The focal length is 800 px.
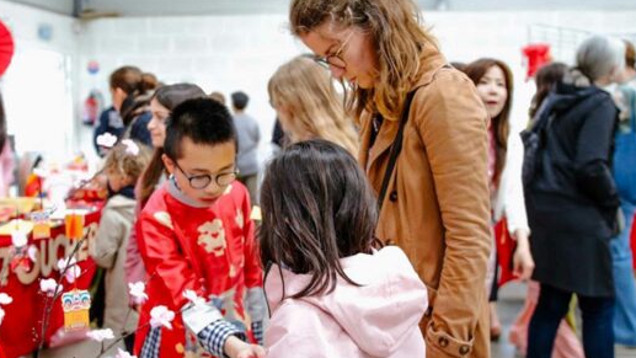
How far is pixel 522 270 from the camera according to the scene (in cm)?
307

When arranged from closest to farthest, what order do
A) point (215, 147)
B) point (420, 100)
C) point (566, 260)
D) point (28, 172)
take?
point (420, 100) → point (215, 147) → point (566, 260) → point (28, 172)

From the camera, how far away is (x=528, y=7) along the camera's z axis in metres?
7.79

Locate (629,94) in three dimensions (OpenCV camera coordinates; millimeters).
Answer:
(1464, -400, 3909)

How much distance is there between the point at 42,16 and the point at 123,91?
393 centimetres

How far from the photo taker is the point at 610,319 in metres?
3.06

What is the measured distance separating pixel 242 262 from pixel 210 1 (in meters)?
6.67

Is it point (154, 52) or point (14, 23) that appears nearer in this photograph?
point (14, 23)

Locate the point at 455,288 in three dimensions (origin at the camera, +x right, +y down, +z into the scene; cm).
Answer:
(24, 19, 141)

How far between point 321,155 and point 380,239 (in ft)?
1.00

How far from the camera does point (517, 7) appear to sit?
7.79 m

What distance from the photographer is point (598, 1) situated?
773cm

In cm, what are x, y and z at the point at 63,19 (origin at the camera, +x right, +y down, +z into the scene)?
(-256, -161, 795)

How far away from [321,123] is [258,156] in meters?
5.66

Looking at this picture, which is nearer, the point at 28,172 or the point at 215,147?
the point at 215,147

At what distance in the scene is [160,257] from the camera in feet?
5.68

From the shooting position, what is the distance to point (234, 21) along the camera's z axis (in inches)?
316

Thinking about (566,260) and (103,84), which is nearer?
(566,260)

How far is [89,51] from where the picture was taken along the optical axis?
326 inches

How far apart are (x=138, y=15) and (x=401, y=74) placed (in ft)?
23.9

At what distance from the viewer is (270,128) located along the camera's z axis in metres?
7.97

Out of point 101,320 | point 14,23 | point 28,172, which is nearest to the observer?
point 101,320

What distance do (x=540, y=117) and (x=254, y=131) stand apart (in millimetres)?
4135
